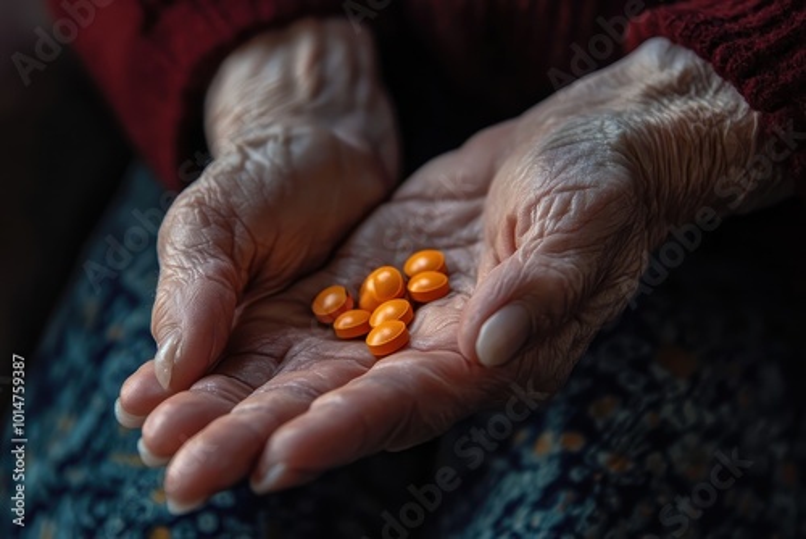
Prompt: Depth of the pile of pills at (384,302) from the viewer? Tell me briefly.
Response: Estimated at 431 mm.

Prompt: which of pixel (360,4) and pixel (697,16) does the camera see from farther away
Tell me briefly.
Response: Pixel (360,4) sits farther back.

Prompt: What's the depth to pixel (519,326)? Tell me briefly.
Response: About 373 mm from the camera.

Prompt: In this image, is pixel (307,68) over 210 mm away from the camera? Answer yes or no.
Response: yes

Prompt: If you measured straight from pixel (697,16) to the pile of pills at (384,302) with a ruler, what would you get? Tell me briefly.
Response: Roughly 126 mm.

